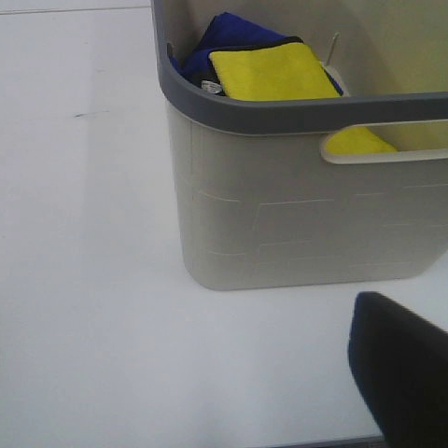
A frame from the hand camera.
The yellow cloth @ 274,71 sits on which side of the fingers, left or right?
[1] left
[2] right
[2] right

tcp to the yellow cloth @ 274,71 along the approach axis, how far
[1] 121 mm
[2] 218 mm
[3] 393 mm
[3] 393 mm

